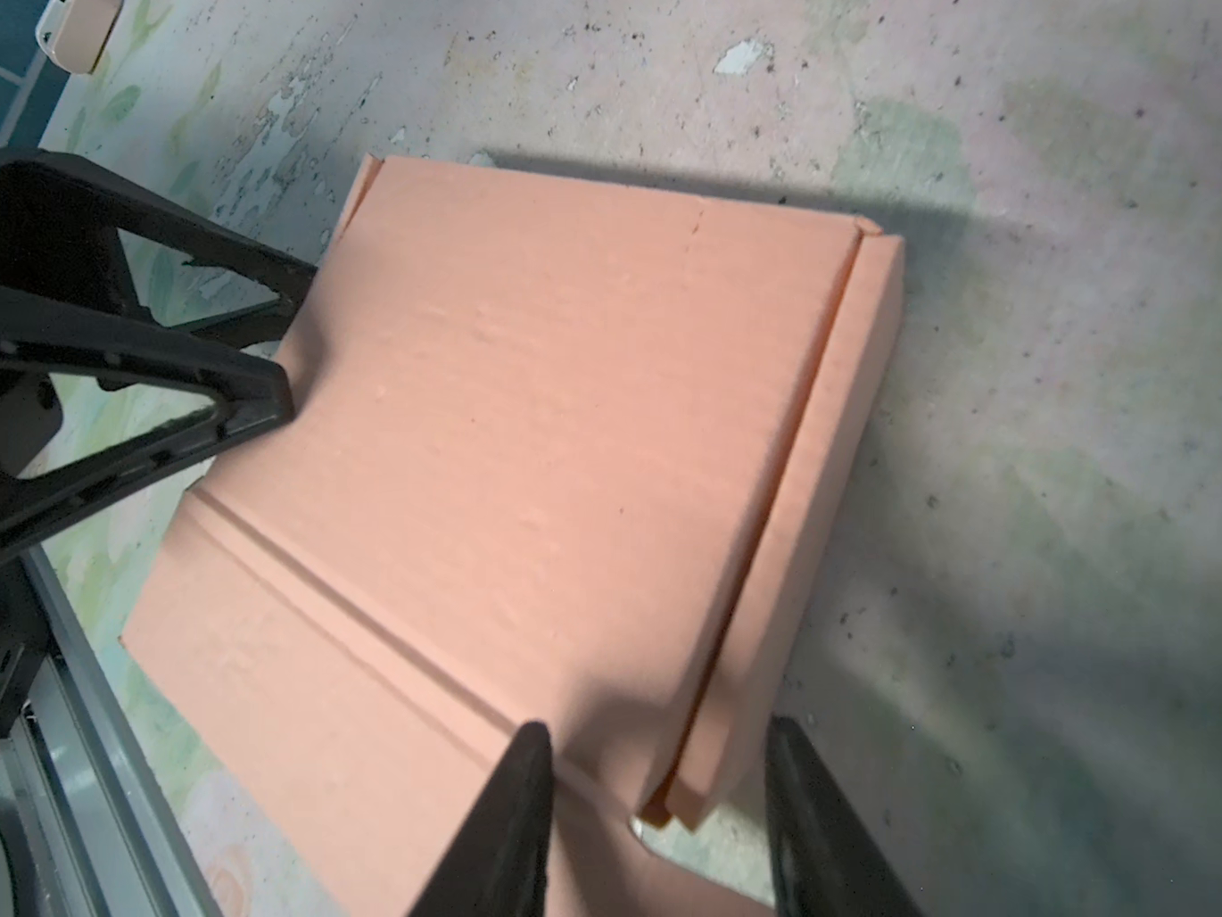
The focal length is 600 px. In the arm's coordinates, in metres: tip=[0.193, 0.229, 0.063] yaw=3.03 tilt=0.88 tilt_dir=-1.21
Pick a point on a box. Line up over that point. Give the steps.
Box: at (525, 528)
Spot straight below the gripper: (654, 748)
Offset right in the picture ≈ -0.028 m
Offset up in the picture ≈ 0.034 m
Picture right, in the arm's axes = (cos(yaw), sin(yaw)) = (cos(3.03), sin(3.03)) = (-0.994, 0.111)
Picture up, in the arm's axes = (-sin(yaw), cos(yaw)) = (-0.111, -0.994)
Move = offset right × picture right + offset up × picture up = -0.028 × (-0.994, 0.111) + 0.034 × (-0.111, -0.994) = (0.024, -0.037) m
Target = tip + move = (0.193, 0.229) + (0.024, -0.037) = (0.217, 0.192) m
Length of the move = √(0.024² + (-0.037)²) = 0.044 m
Lined up to begin with (within 0.02 m)? 0.044 ≥ 0.02, so no
